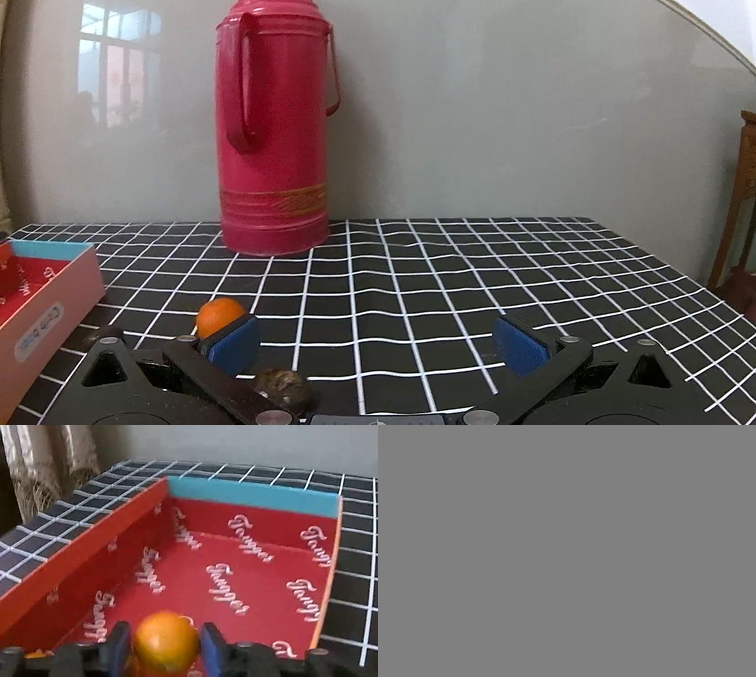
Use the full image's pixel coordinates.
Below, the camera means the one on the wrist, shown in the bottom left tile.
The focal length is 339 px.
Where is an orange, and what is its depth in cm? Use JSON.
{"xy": [167, 647], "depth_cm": 13.5}
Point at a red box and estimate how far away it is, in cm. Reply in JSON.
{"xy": [66, 578], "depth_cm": 22.8}
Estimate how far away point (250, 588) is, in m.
0.254
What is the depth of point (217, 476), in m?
0.487
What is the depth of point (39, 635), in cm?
20.7
